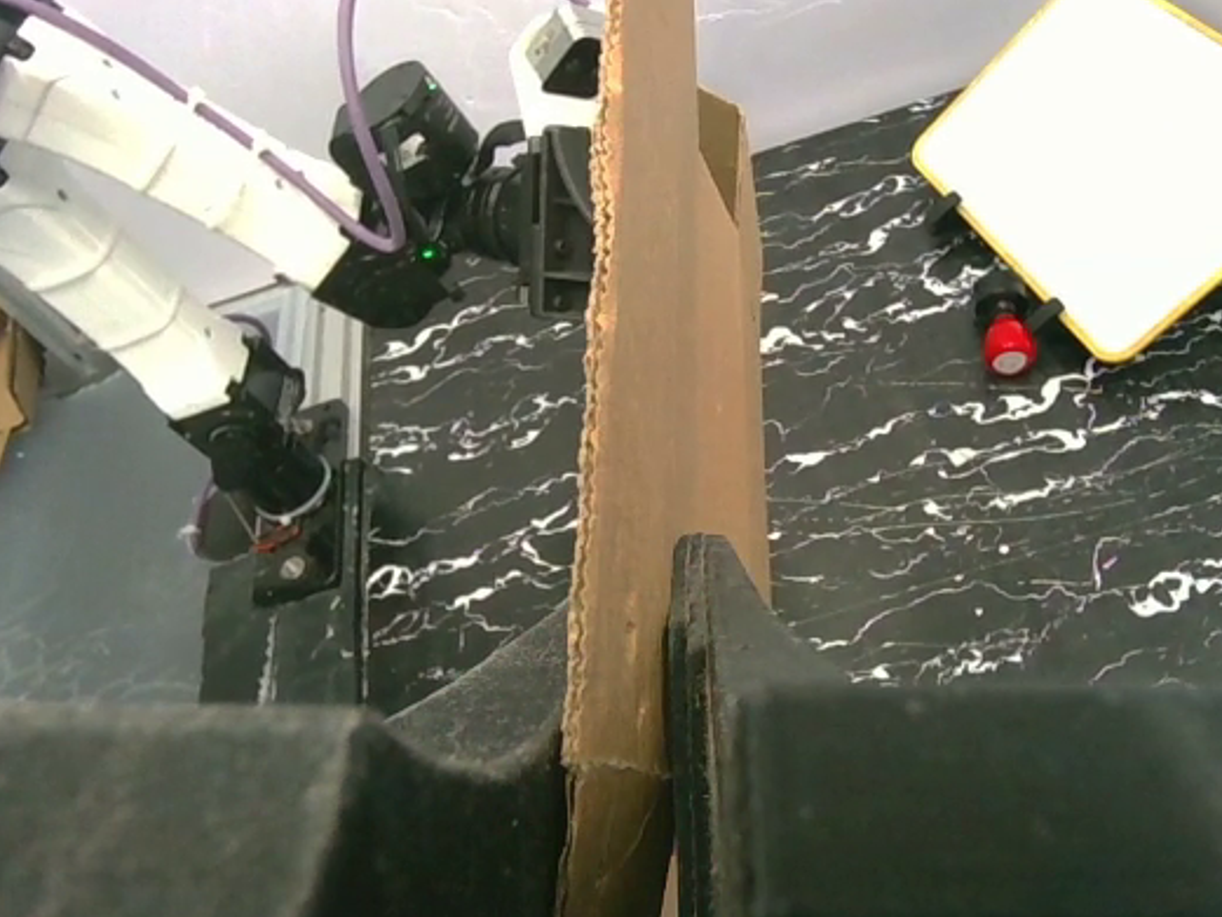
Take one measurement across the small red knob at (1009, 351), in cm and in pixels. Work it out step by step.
True span ≈ 4.5 cm
Edge pixels: (1009, 315), (1009, 376)
Apparent span = 376 − 315 = 61 px
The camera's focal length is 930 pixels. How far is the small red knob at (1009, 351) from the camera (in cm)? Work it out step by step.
Depth = focal length × true span / apparent span = 930 × 4.5 / 61 = 68.6 cm
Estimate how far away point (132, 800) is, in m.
0.03
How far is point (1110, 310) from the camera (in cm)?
65.5
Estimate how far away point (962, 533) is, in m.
0.62
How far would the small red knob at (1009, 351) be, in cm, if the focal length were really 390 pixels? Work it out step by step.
Depth = focal length × true span / apparent span = 390 × 4.5 / 61 = 28.8 cm
